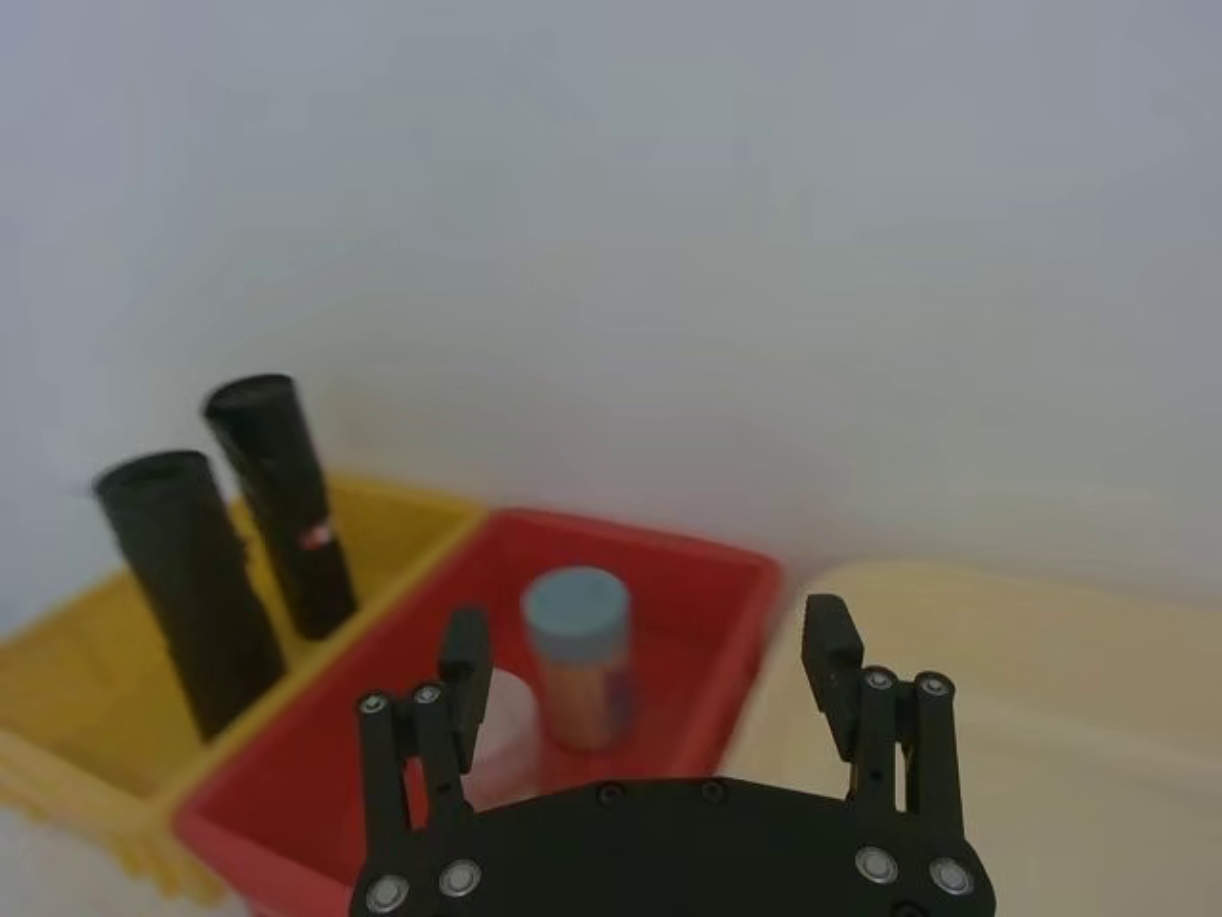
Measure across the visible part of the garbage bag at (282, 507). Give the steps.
Real size ≈ 4.1 cm
Endpoints: (254, 520), (324, 490)
Apparent size = √((324 - 254)² + (520 - 490)²) = 76 px
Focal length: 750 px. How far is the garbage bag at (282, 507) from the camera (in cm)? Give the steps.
Distance from the camera = focal length · real size / apparent size = 750 · 4.1 / 76 = 40.5 cm
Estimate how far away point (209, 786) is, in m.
0.292
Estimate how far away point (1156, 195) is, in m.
0.263
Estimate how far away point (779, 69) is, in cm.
29.9
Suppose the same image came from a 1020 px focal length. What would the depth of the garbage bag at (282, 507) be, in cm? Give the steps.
Distance from the camera = focal length · real size / apparent size = 1020 · 4.1 / 76 = 55.0 cm
